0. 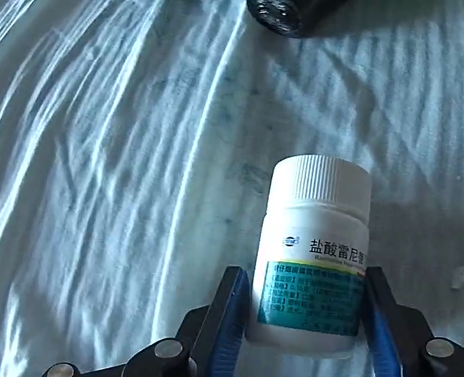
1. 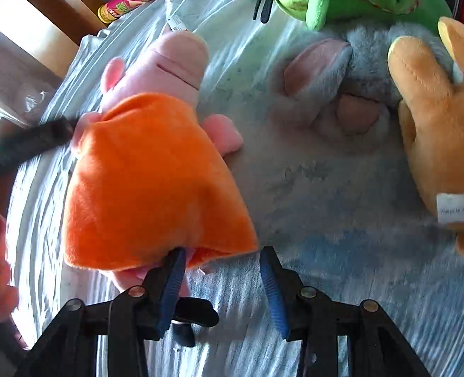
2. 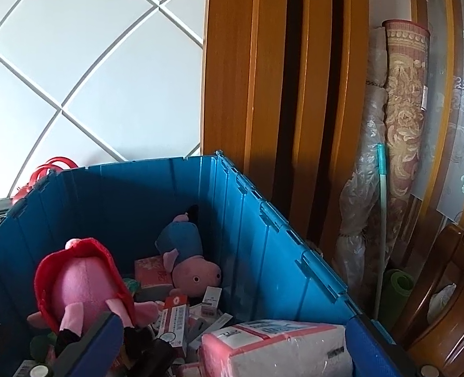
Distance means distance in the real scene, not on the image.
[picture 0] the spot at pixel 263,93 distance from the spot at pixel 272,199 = 6 cm
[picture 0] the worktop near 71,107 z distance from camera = 19 cm
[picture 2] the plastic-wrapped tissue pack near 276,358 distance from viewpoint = 14 cm
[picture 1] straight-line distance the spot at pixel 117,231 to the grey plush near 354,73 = 16 cm
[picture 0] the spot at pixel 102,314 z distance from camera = 14 cm
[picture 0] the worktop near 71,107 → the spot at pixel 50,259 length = 8 cm
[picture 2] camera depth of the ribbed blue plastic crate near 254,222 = 37 cm
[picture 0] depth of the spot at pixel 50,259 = 16 cm
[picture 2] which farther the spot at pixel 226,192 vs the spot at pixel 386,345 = the spot at pixel 226,192
